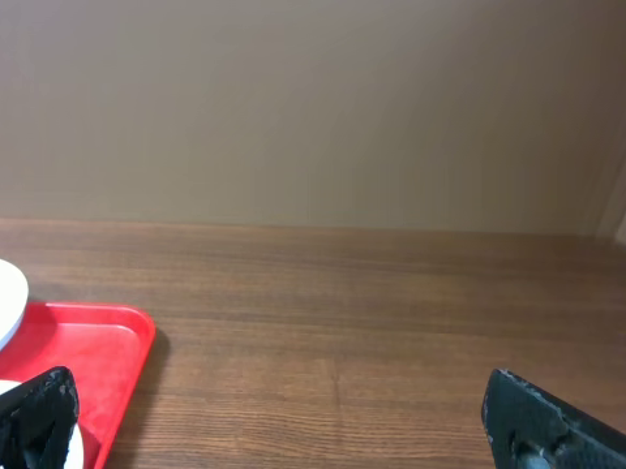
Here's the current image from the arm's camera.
[request] Where's the red tray at column 82, row 336 relative to the claw, left or right?
[reply] Left
[request] Still short of the red tray at column 82, row 336 after the jaws advance 30 cm straight ahead? Write 1 for yes and 0 for no.
[reply] 0
